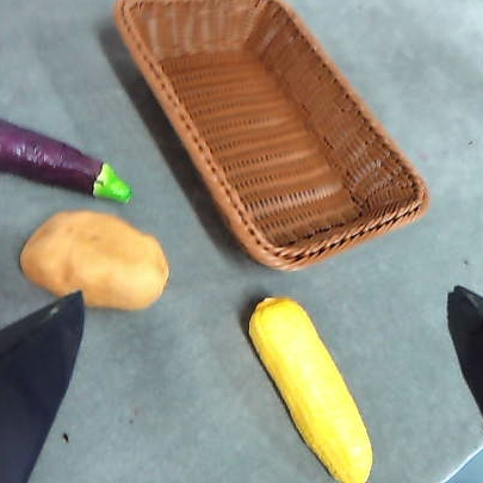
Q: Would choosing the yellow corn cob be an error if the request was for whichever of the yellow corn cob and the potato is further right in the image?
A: No
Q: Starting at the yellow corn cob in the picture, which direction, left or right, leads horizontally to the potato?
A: Left
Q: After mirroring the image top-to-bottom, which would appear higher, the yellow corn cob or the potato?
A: The yellow corn cob
